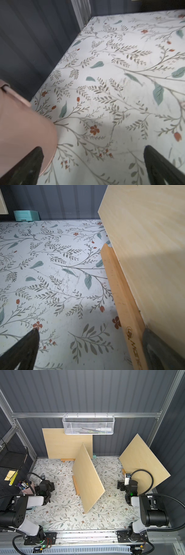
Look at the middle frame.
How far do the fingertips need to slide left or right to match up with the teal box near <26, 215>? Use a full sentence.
To line the gripper up with the teal box near <26, 215>, it needs to move 0.226 m to the left.

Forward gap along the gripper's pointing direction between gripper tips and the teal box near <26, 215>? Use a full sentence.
Only counting the approach direction, the teal box near <26, 215> is forward of the fingertip plane by 0.338 m.

